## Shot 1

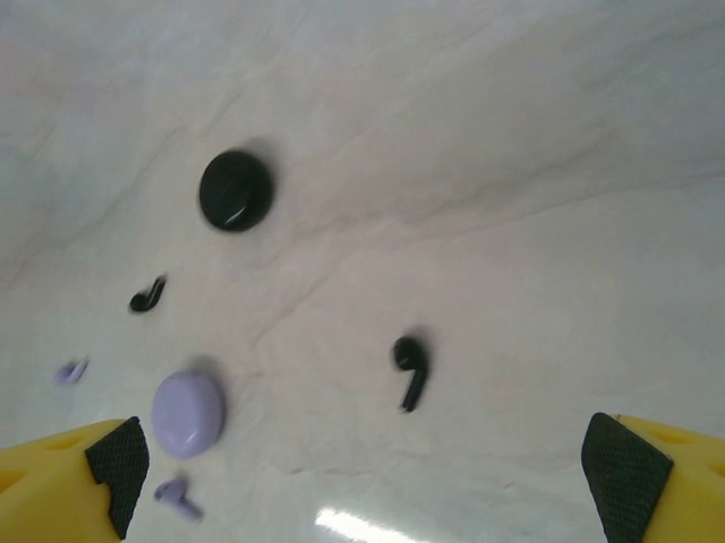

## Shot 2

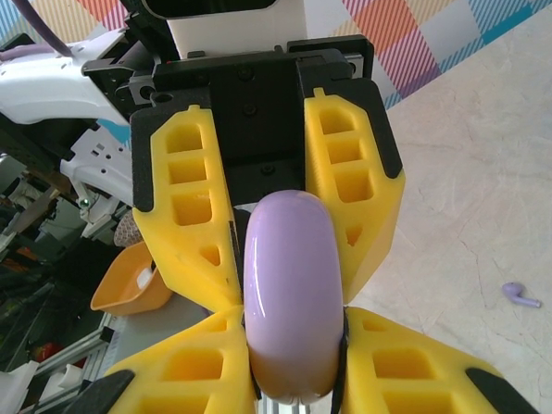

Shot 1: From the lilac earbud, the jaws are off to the right as seen in the photo.
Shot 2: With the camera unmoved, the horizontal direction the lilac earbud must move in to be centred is left.
